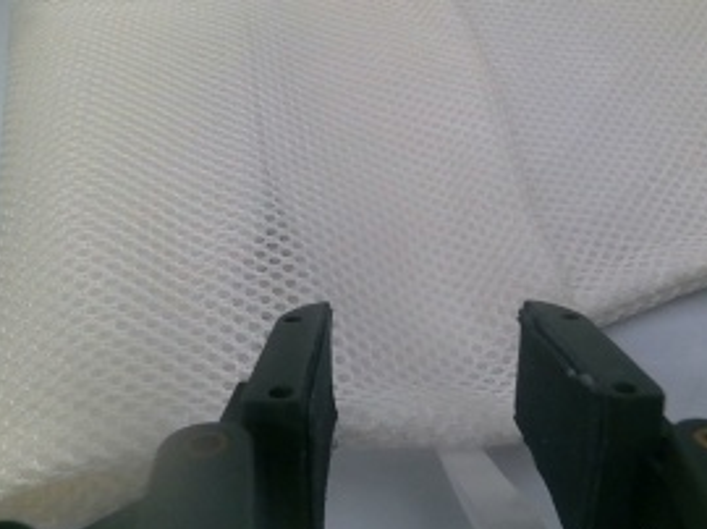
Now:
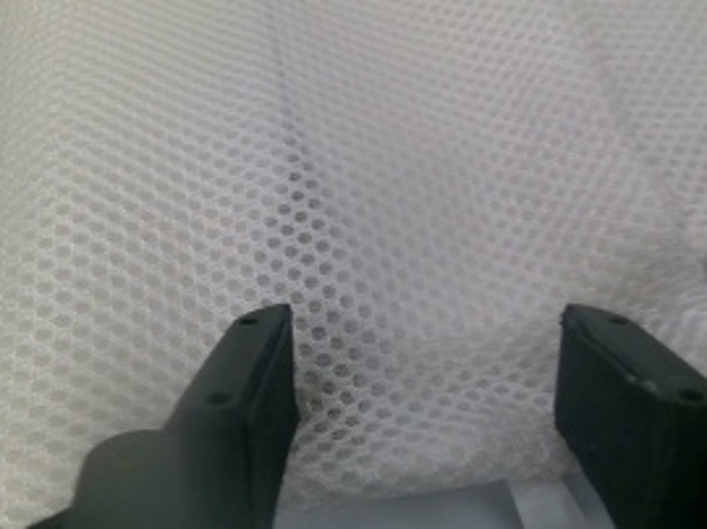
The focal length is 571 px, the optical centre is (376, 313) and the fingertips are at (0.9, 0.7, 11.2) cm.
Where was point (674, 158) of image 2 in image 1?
[571, 236]
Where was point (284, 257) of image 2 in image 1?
[261, 280]
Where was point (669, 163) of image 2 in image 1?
[567, 239]
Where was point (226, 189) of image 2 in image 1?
[210, 222]
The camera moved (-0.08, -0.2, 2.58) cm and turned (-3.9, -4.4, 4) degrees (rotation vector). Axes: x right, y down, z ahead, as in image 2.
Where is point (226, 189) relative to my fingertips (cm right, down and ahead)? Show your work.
Match in image 1: (210, 222)
Lens distortion: small
Without the rotation = (210, 222) rotated by (3.9, 4.4, -4) degrees = (248, 194)
Parallax in x = 248 - 226 = 22 px
Pixels from centre = 248 - 376 = -128 px
Depth = (focal length · move right - pixels from centre · move ahead) / parallax = (571 · (-0.08) - (-128) · 2.58) / 22 = (-45.68 - (-330.24)) / 22 = 284.56 / 22 = 12.9 cm
Right of the camera = (x - centre x) · depth / focal length = (226 - 376) · 12.9 / 571 = -3.4 cm
Down from the camera = (y - centre y) · depth / focal length = (189 - 313) · 12.9 / 571 = -2.8 cm
From the fingertips = (right, down, depth) - fingertips = (-3.4, -2.8, 12.9) - (0.9, 0.7, 11.2) = (-4.3, -3.5, 1.7) cm
Between the fingers? no
